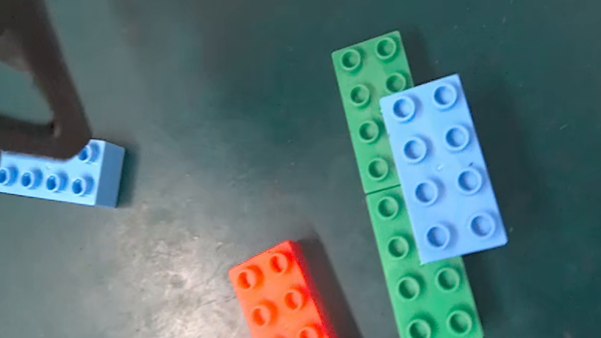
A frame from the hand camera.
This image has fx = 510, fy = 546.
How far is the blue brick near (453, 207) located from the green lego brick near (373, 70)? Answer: Looks like 7.3cm.
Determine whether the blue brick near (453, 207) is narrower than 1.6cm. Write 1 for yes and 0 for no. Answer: 0
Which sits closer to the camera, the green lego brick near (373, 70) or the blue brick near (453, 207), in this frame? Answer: The blue brick.
